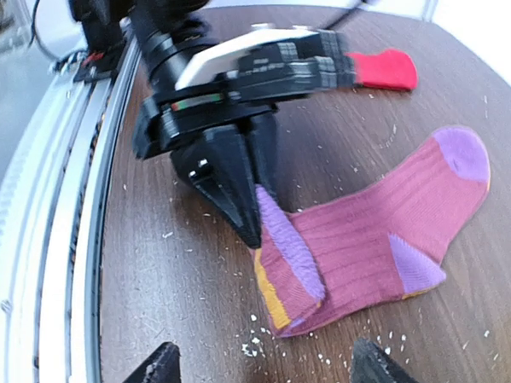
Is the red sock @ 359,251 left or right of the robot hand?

Right.

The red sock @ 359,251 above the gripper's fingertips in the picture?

Yes.

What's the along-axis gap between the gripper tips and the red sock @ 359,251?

Around 0.100m.

